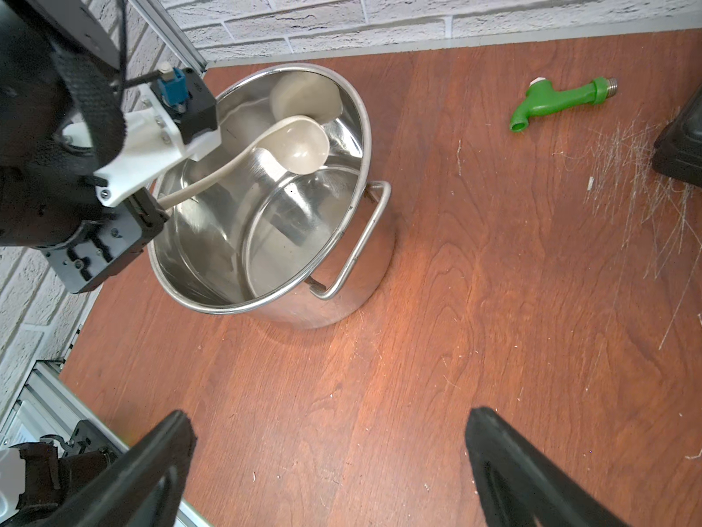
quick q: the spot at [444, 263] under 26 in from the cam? Yes.
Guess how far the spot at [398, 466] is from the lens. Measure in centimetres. About 32.5 cm.
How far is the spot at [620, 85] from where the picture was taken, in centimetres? About 37.7 cm.
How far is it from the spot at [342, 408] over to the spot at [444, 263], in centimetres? About 20.7 cm.
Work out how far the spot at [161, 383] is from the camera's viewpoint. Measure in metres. About 0.453 m.
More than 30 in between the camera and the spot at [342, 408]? No.
